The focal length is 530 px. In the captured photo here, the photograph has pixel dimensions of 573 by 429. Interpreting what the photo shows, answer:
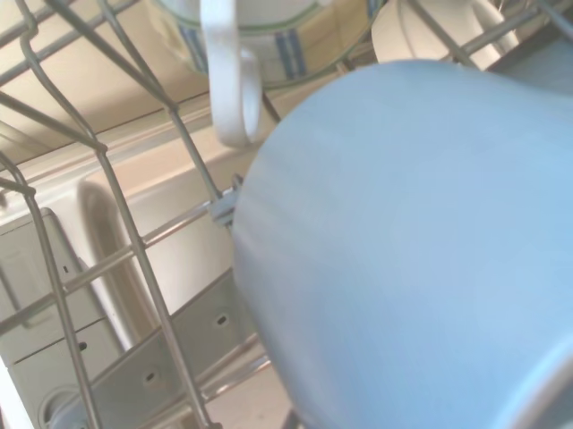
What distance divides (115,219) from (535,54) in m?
0.38

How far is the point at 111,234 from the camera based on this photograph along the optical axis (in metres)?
0.46

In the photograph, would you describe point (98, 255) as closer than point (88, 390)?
No

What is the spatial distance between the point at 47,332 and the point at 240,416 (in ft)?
0.53

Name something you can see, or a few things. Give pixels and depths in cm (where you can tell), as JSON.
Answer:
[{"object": "glossy white cup handle", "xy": [224, 72], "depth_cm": 13.9}, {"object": "mug", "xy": [402, 241]}]

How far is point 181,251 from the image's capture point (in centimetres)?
46.8

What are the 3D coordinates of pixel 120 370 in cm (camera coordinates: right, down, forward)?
(-6.9, 6.1, 21.5)

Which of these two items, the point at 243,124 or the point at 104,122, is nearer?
the point at 243,124

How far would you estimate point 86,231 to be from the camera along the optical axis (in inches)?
17.61

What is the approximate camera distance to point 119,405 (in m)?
0.21

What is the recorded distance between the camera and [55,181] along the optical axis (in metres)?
0.45

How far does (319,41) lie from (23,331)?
0.34 meters

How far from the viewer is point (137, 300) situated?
450 millimetres

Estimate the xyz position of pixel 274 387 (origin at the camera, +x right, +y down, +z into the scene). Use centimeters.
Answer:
(-1.6, 13.6, 43.2)

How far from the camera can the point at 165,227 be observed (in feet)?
0.63

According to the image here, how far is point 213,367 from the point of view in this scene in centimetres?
21.4

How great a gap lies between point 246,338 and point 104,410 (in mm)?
62

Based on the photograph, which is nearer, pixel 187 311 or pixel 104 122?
pixel 187 311
